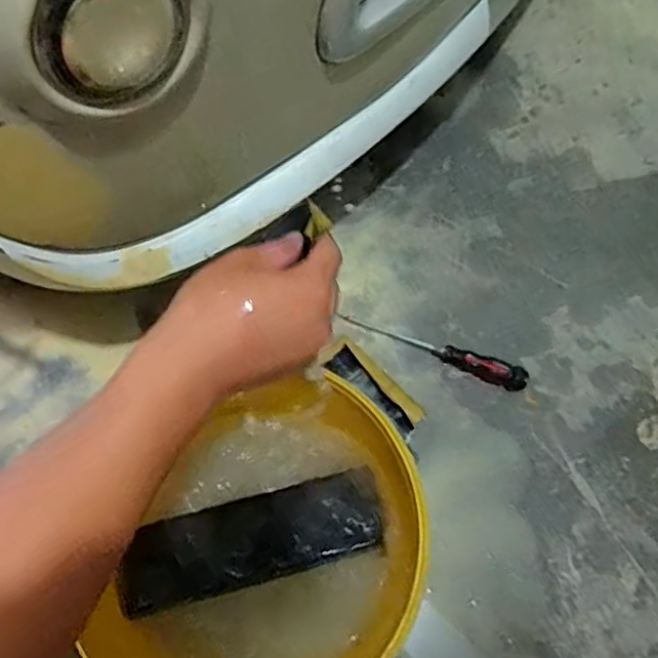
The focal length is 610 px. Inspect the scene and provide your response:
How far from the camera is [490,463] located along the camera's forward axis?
70.1 centimetres

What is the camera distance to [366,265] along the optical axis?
77.1cm

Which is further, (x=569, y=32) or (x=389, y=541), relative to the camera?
(x=569, y=32)

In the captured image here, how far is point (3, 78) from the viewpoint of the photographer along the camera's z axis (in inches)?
12.10

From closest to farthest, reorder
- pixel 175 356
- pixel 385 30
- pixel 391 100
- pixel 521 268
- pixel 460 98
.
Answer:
1. pixel 175 356
2. pixel 385 30
3. pixel 391 100
4. pixel 521 268
5. pixel 460 98

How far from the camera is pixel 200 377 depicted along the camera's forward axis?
0.35 meters

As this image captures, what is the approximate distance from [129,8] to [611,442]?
2.105 ft

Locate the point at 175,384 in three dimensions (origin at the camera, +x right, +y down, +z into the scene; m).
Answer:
(-0.086, 0.031, 0.344)

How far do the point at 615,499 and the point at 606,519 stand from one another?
0.98 inches

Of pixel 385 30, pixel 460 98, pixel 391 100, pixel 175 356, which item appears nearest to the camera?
pixel 175 356

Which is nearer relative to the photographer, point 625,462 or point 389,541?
point 389,541

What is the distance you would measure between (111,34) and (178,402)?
0.20 metres

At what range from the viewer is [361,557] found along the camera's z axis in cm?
51.0

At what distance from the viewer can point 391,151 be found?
0.84m

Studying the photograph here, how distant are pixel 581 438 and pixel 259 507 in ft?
1.28

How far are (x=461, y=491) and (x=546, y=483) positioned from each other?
0.312 ft

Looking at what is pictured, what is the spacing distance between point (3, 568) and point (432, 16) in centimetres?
52.8

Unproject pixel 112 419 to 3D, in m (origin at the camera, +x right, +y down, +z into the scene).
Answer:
(-0.118, 0.049, 0.334)

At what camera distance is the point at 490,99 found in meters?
0.87

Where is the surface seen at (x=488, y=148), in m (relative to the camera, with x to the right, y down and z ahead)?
(0.220, -0.249, 0.844)

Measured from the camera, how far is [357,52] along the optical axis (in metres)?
0.48

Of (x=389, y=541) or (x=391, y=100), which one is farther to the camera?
(x=391, y=100)

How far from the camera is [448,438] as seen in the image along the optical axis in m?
0.71
